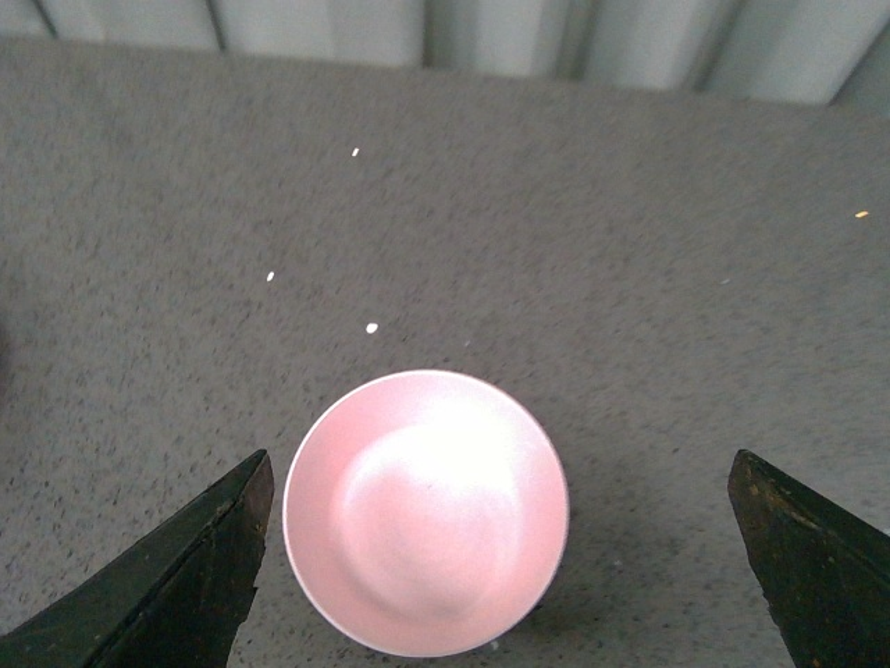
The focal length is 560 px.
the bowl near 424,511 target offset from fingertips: 0.019 m left, 0.139 m down and 0.118 m forward
